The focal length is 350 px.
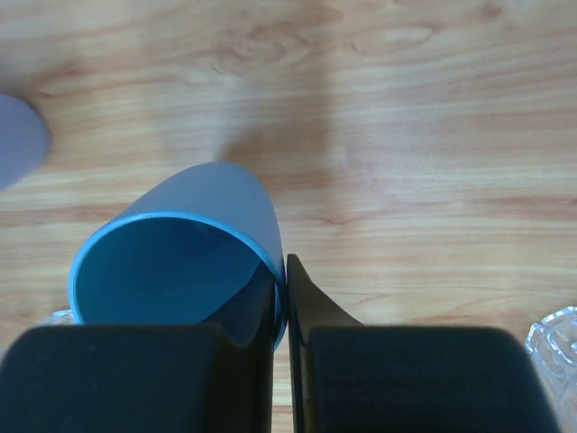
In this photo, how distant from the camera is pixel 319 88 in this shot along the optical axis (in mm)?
212

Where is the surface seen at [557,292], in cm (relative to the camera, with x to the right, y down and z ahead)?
(19.2, 5.5, 24.2)

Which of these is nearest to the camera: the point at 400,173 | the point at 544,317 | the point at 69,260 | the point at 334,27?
the point at 334,27

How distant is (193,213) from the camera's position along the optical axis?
112 millimetres

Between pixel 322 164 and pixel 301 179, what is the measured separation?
0.017 metres

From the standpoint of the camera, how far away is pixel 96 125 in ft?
0.785

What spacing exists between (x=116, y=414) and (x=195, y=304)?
0.472ft

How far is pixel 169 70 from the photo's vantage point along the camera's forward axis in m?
0.219

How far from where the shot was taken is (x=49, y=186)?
0.860 ft

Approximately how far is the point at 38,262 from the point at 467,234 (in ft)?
1.110

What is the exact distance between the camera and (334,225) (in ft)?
0.804

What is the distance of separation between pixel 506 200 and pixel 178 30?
0.759ft

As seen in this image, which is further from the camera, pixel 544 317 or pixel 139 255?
pixel 544 317

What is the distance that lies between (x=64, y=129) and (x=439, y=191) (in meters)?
0.260

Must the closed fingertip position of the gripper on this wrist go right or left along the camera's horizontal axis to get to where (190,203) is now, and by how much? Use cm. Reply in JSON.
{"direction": "left", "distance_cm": 3.2}

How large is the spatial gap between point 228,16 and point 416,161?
143mm

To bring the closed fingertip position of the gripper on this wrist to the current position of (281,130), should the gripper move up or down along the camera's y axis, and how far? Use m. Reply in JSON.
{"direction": "up", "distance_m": 0.075}

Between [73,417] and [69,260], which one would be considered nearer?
[73,417]

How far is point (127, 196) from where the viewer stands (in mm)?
257

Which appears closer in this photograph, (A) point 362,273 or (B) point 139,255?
(B) point 139,255

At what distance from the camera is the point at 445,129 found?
0.211m

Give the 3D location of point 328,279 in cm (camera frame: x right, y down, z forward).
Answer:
(3.3, 4.8, 26.2)

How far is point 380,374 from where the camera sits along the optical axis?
0.100 ft

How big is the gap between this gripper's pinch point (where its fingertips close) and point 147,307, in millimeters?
61

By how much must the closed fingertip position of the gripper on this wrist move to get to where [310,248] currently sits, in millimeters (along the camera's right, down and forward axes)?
(20, 4, 105)

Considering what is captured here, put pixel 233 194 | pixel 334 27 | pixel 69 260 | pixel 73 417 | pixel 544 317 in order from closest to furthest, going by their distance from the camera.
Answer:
1. pixel 73 417
2. pixel 233 194
3. pixel 334 27
4. pixel 544 317
5. pixel 69 260

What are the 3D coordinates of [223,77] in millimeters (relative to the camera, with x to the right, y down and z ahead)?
(-38, -86, 217)
